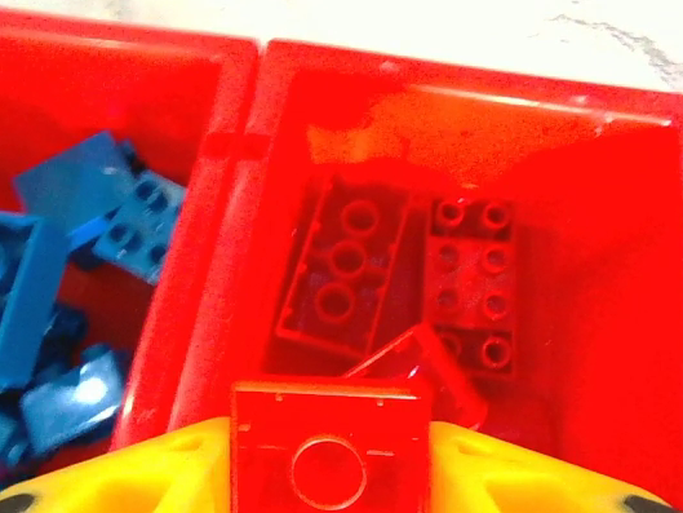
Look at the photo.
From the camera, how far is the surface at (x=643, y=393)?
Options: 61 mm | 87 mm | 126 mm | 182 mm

126 mm

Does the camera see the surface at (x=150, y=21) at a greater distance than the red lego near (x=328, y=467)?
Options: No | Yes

Yes

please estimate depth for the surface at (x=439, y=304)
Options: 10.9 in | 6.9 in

6.9 in

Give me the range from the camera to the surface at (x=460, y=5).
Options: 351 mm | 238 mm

238 mm

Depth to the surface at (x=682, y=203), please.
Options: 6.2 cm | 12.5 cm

12.5 cm

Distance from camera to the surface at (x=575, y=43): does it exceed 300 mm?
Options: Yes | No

No

